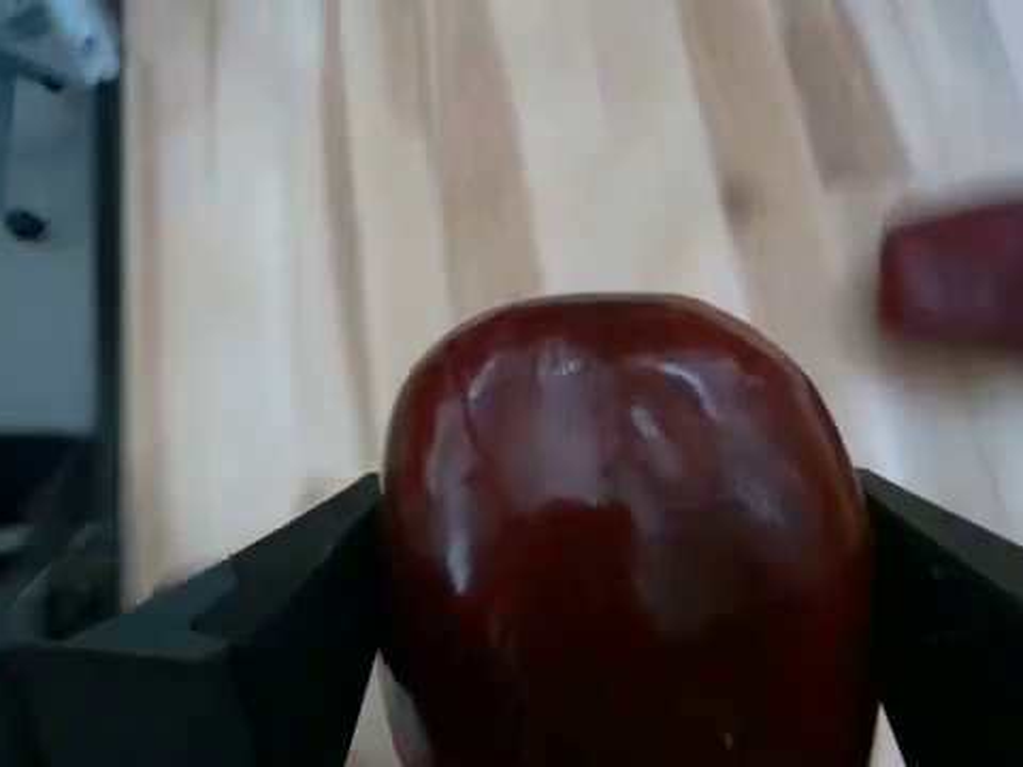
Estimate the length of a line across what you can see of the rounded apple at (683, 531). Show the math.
Physical size ~ 5.8 cm
Endpoints: (384, 531), (868, 531)
Size in the image = 868 - 384 = 484 px
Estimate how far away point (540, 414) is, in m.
0.078
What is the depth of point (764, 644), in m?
0.074
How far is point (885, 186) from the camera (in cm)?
29.8
